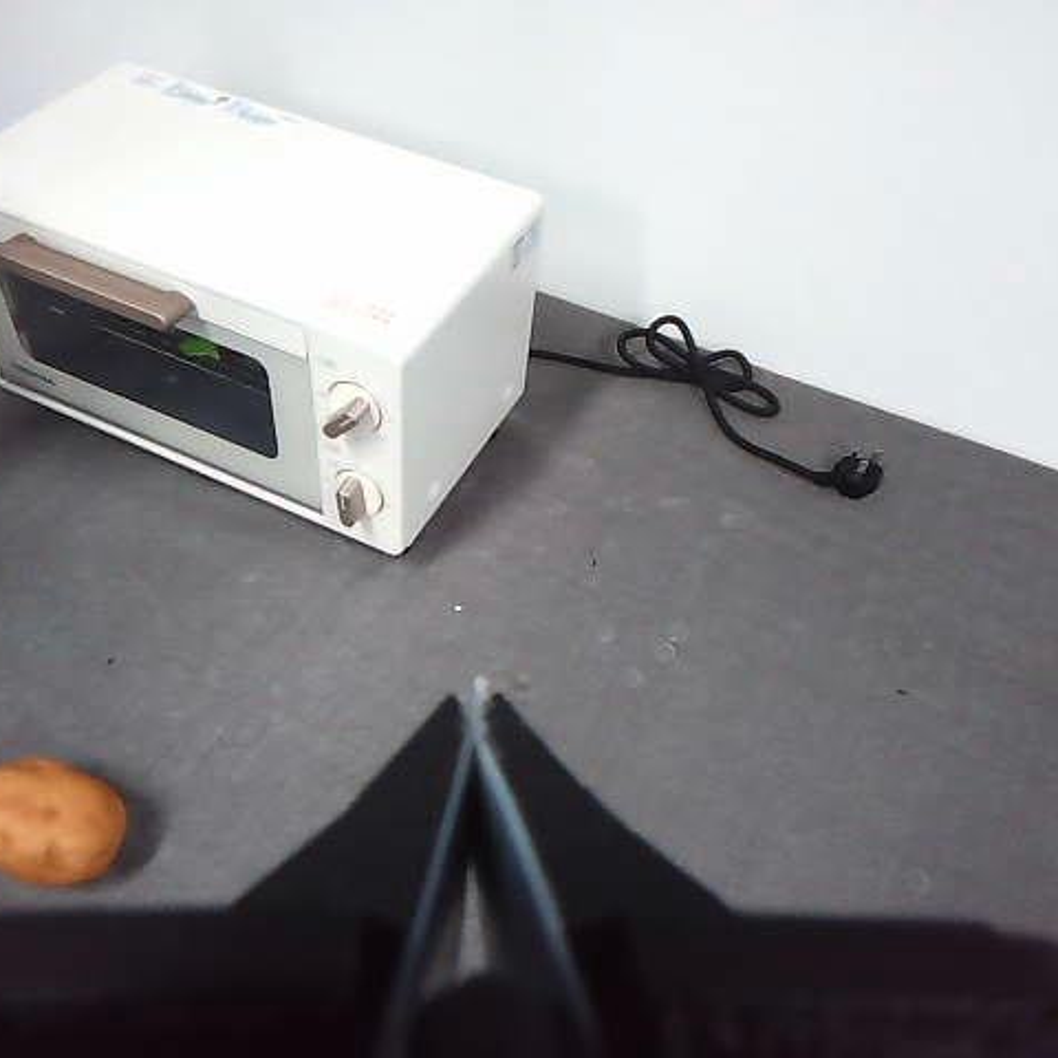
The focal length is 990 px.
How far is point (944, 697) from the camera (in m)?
0.678
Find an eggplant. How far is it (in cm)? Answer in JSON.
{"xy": [201, 351], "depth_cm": 63.9}
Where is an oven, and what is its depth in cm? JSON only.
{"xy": [397, 245], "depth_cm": 63.1}
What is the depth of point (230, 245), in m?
0.615
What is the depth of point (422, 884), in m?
0.084
